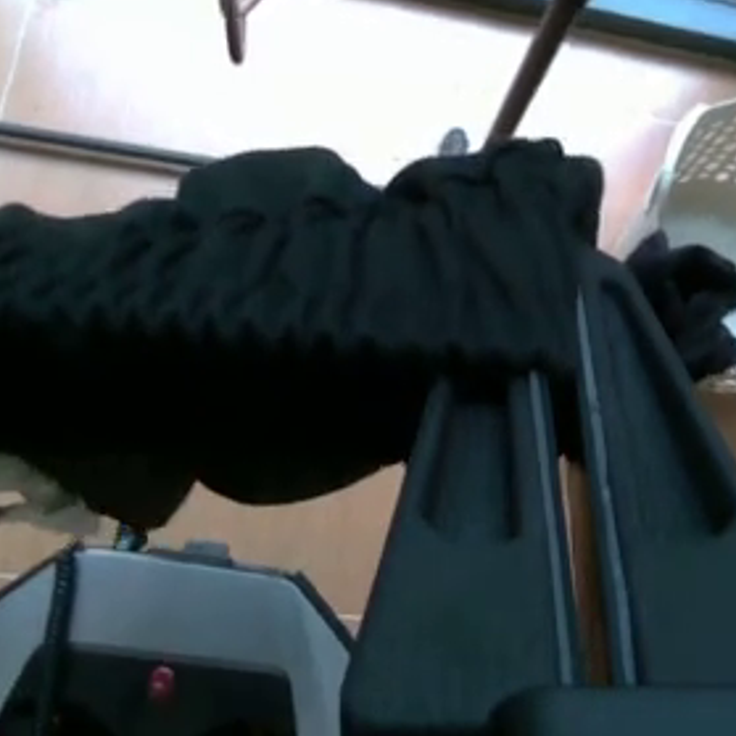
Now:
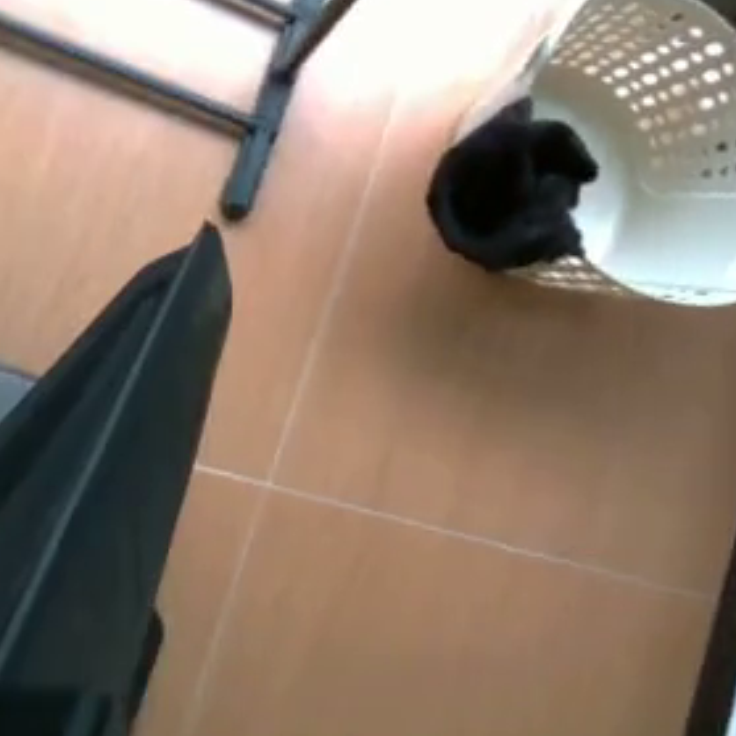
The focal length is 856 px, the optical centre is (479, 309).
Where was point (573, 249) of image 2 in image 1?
out of view
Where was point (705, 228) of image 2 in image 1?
out of view
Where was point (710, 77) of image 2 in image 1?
out of view
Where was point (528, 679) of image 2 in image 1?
out of view
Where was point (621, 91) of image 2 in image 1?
out of view
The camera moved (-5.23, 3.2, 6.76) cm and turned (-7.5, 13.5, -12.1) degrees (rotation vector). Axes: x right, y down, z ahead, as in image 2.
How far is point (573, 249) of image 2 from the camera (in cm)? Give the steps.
Match in image 1: out of view, so can't triangulate
Estimated depth ≈ 99.4 cm
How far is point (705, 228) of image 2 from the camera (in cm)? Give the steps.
Match in image 1: out of view, so can't triangulate
Estimated depth ≈ 124.1 cm
